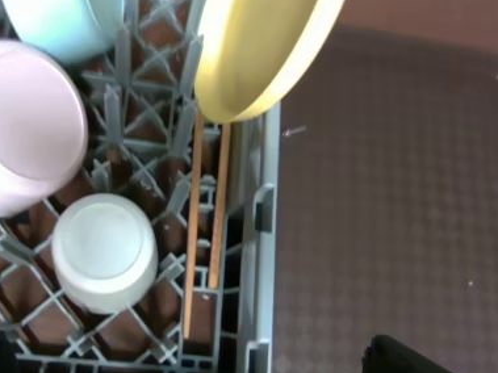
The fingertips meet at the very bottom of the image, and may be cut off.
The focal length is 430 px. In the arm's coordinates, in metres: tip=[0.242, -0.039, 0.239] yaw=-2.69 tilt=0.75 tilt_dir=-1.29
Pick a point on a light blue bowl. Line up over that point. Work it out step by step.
Light blue bowl: pixel (62, 0)
Where the gripper would land: (136, 335)
Offset right in the picture: about -0.061 m
Offset up in the picture: about 0.207 m
Picture right, in the arm's axes = (cos(yaw), sin(yaw)) = (cos(-2.69), sin(-2.69)) = (-0.900, -0.436)
Picture up, in the arm's axes = (-sin(yaw), cos(yaw)) = (0.436, -0.900)
Move = offset right * picture right + offset up * picture up = -0.061 * (-0.900, -0.436) + 0.207 * (0.436, -0.900) = (0.145, -0.160) m
New position = tip + move = (0.242, -0.039) + (0.145, -0.160) = (0.387, -0.199) m
Distance to move = sqrt(0.145^2 + (-0.160)^2) = 0.216 m
Lined up already (within 0.02 m)? 0.216 >= 0.02, so no
